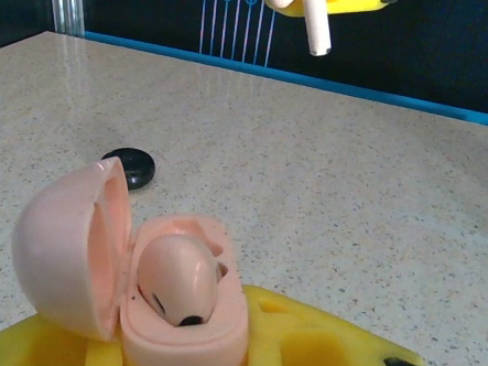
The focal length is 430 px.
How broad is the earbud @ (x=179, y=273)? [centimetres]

around 1.3 centimetres

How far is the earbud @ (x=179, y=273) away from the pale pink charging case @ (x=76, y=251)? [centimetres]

around 1.6 centimetres

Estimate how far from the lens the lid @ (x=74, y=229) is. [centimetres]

around 6.1 centimetres

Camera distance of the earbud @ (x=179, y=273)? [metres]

around 0.064 metres

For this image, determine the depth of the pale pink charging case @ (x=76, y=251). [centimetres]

around 5.8 centimetres

